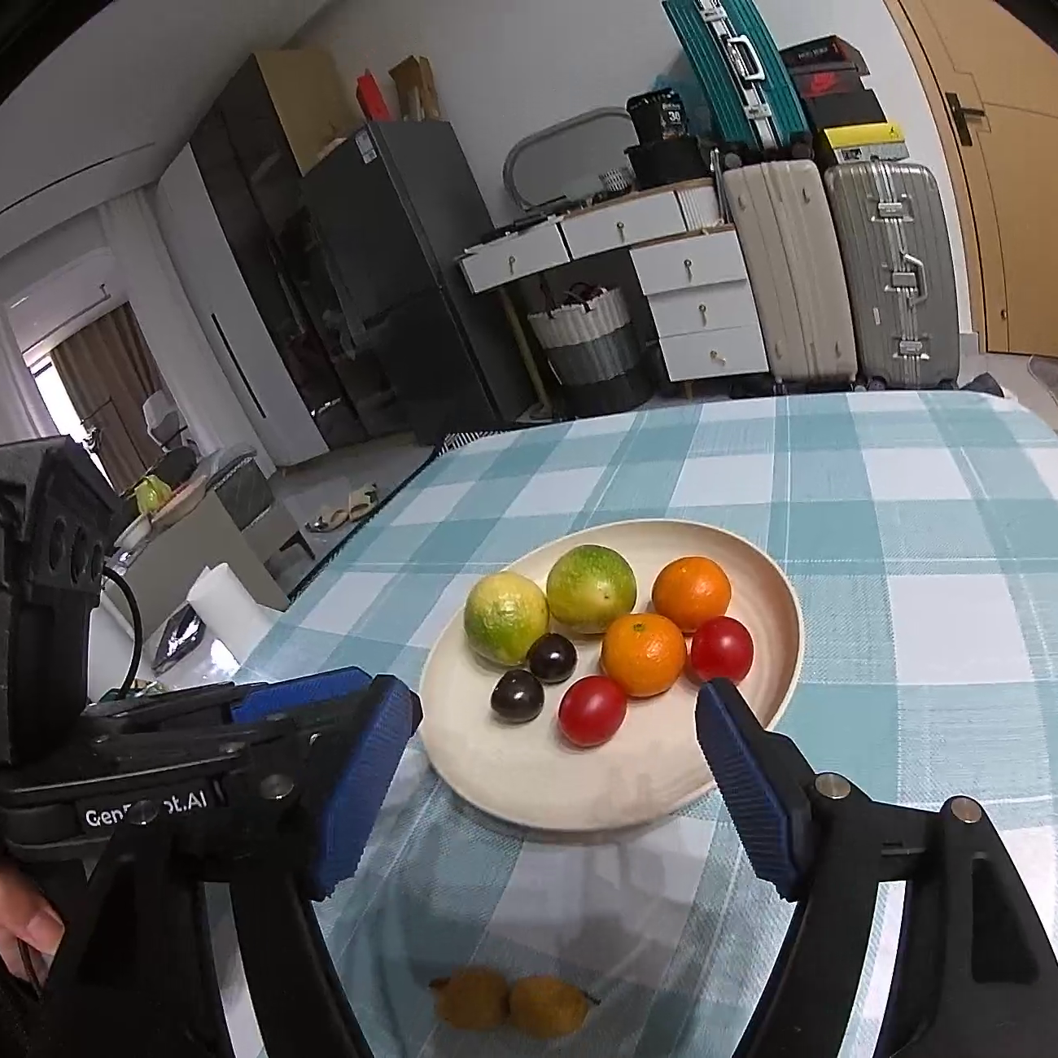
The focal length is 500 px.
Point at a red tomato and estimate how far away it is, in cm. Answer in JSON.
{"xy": [591, 714], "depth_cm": 20.8}
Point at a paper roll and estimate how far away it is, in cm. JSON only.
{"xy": [220, 596], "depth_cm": 50.8}
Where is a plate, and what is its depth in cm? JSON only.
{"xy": [518, 773], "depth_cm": 21.9}
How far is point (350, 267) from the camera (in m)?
1.689
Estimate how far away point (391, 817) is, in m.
0.222
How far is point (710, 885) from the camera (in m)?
0.151
